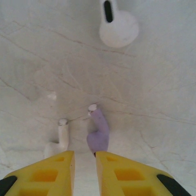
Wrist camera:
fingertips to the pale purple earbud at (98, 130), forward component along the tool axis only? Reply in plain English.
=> 0.014 m.
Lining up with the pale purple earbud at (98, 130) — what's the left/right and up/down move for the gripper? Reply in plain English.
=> Just 0.009 m right and 0.009 m up.
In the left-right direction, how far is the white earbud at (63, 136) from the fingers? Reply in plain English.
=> That's 0.014 m left.
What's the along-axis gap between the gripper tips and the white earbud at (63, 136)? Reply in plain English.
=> 0.013 m along the approach axis.
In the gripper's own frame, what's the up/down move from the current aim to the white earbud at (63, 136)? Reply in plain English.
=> A correction of 0.006 m up.
